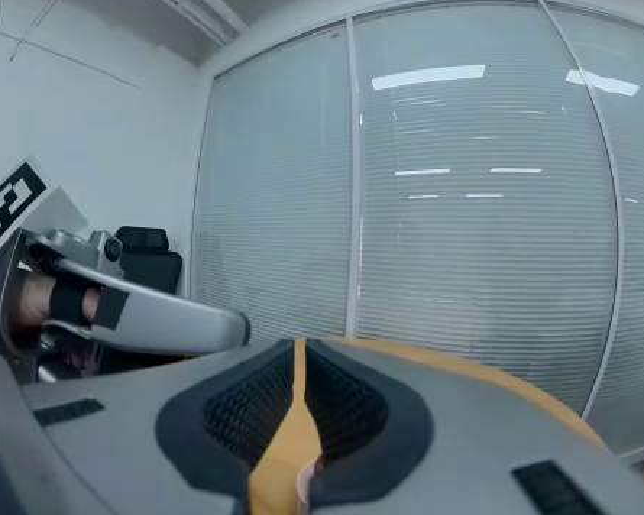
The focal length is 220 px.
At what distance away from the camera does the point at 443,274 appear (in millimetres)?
781

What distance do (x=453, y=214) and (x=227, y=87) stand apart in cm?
160.8

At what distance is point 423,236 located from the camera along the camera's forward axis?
80.5cm

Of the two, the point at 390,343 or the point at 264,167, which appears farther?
the point at 264,167

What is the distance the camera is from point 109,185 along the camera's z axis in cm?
94.5

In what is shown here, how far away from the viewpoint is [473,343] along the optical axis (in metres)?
0.736

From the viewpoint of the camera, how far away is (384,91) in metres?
0.808

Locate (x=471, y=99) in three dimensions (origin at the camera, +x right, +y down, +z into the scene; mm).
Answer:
(629, -617, 670)

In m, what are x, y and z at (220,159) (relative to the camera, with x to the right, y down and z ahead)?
(-0.641, -0.616, 1.209)

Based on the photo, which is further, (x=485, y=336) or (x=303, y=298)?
(x=303, y=298)

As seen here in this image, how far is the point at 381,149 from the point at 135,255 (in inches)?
59.24

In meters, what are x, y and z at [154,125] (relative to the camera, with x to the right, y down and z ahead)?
(-1.196, -0.929, 1.121)

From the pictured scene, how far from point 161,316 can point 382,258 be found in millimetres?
852

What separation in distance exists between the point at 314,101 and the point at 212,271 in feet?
3.757

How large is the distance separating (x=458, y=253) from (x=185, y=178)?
168.0cm

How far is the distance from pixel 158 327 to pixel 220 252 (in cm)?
126.7

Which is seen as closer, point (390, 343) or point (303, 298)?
point (390, 343)

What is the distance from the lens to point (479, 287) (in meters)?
0.727

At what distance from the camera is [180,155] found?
1345mm

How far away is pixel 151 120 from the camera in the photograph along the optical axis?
1094 mm

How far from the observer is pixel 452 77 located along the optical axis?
0.685m
